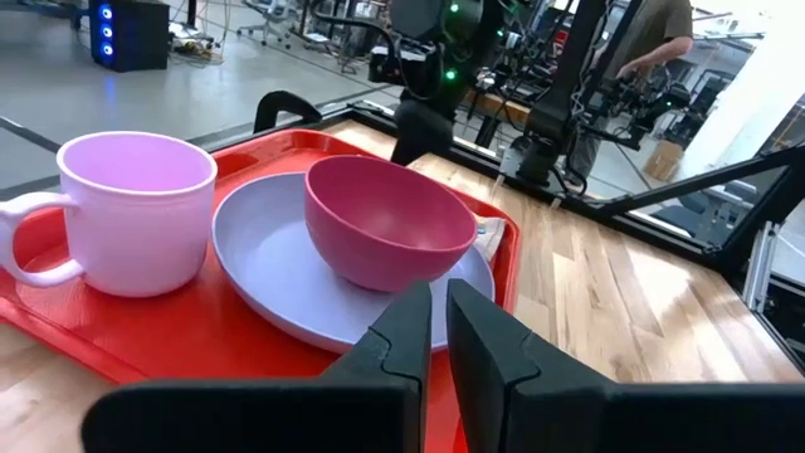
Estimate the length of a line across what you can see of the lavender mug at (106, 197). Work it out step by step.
Real size ~ 10.6 cm
Edges: (97, 288), (114, 133)
Apparent size = sqrt((114 - 97)**2 + (288 - 133)**2) = 156 px
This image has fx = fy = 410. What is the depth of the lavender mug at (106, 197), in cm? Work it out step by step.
Distance = focal length * real size / apparent size = 410 * 10.6 / 156 = 27.9 cm
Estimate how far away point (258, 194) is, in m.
0.395
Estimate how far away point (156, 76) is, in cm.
304.7
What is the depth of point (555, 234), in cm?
62.5
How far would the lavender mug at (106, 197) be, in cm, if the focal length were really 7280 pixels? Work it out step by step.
Distance = focal length * real size / apparent size = 7280 * 10.6 / 156 = 494.7 cm
